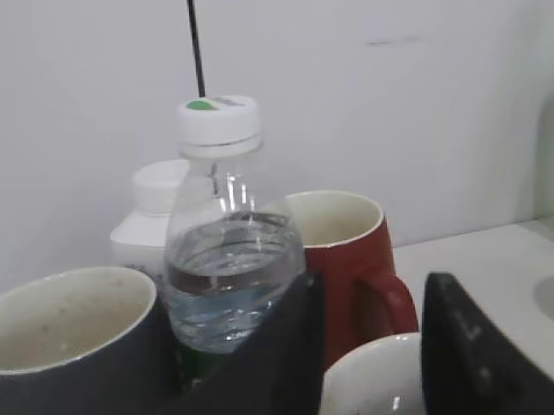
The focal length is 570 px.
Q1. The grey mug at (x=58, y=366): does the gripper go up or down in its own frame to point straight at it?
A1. down

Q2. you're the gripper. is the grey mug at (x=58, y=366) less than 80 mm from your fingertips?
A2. no

